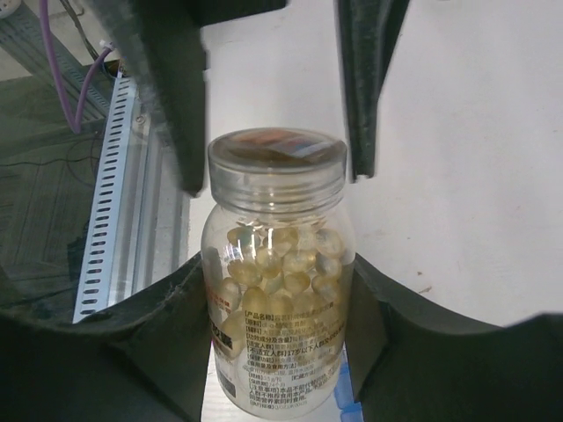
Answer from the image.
depth reading for point (254,206): 8.9 centimeters
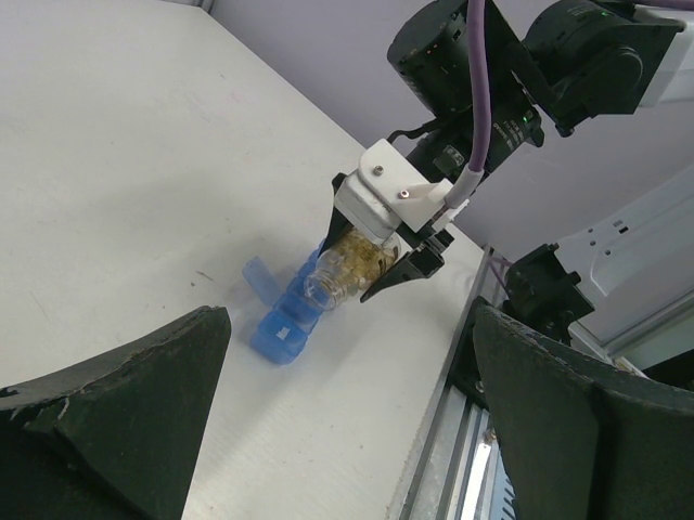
depth reading for point (142,217): 37.1 centimeters
